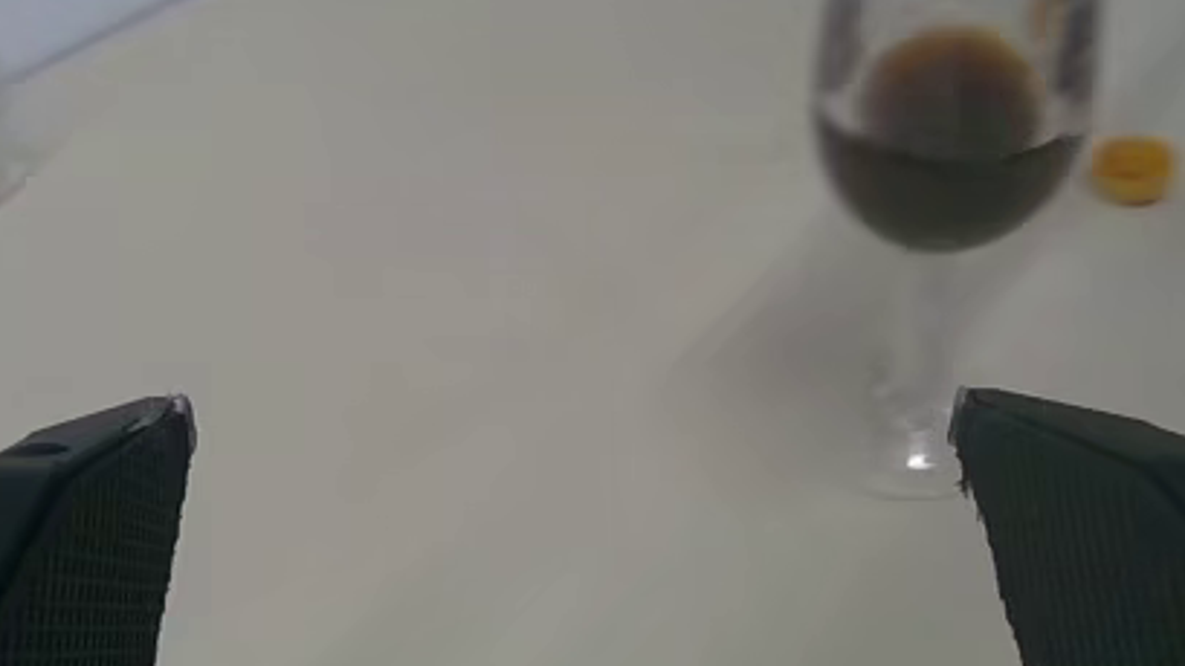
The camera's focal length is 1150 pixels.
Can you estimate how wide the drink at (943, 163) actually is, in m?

0.055 m

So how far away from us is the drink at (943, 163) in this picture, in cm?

27.4 cm

